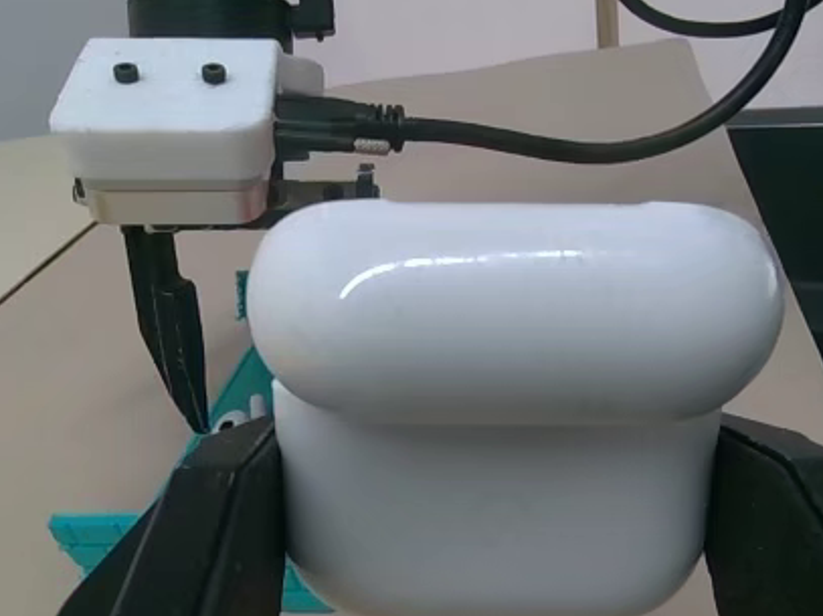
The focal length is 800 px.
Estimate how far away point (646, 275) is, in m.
0.07
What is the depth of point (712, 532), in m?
0.09
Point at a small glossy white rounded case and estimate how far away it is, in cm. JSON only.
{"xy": [504, 384], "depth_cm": 7.3}
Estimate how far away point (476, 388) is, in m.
0.07
